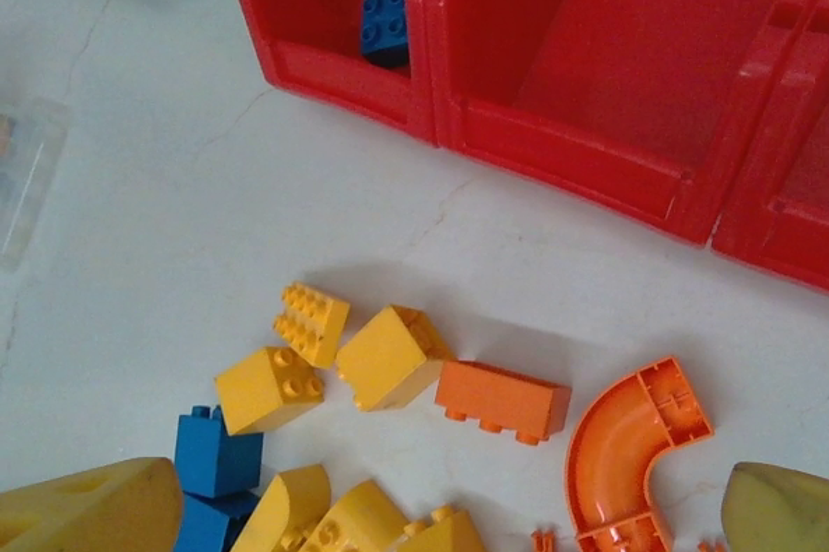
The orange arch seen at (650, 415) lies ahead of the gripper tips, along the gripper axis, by 0.096 metres.
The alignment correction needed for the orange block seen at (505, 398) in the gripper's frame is 0.021 metres right and 0.061 metres down.
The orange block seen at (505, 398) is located 0.122 metres from the end effector's fingertips.
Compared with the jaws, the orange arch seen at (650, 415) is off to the right.
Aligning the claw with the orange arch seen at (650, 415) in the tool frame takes 0.076 metres right and 0.063 metres down.
